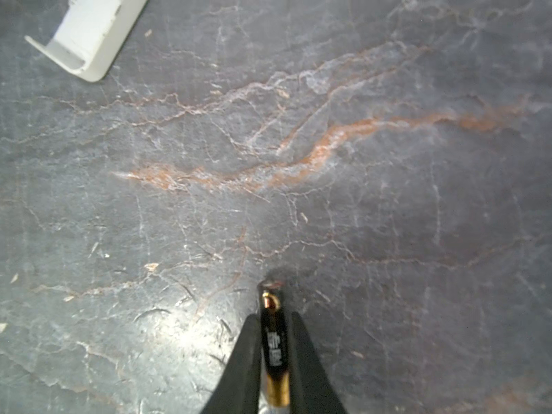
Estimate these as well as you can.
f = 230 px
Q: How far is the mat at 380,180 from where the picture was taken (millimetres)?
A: Estimated at 95 mm.
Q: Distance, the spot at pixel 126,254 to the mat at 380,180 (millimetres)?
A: Looks like 119 mm.
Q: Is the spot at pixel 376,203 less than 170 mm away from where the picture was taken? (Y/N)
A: Y
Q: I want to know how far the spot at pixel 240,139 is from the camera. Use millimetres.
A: Estimated at 103 mm.
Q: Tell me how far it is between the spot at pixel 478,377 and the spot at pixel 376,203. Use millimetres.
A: About 72 mm.
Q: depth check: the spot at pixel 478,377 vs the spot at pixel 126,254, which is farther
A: My answer is the spot at pixel 126,254.
